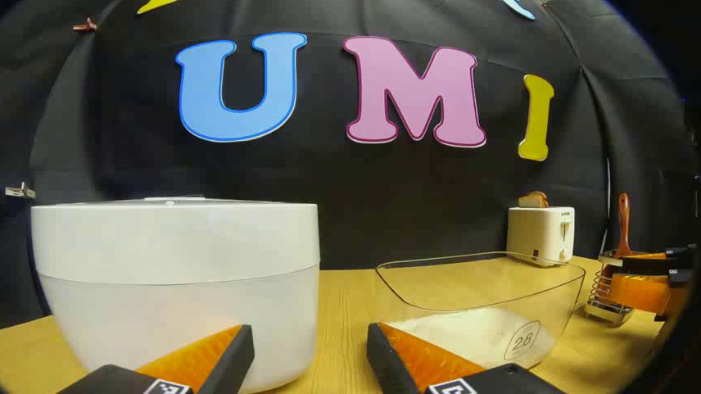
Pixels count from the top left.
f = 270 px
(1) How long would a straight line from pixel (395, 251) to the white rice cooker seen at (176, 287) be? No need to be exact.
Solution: About 22 in.
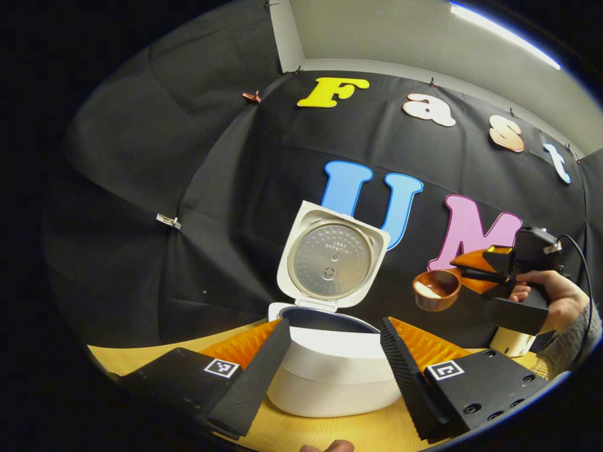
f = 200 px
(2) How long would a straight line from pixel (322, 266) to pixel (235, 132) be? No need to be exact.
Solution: About 29 in.
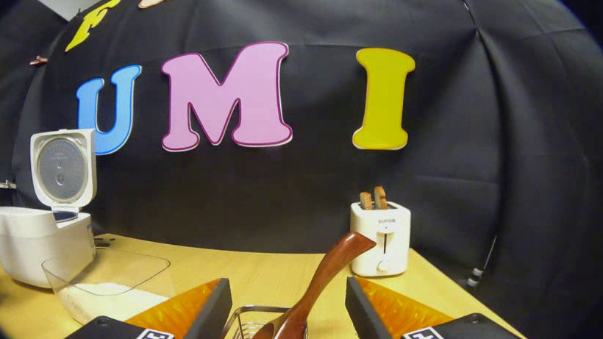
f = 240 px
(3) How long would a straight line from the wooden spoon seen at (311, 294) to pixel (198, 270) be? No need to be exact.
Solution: About 18 in.
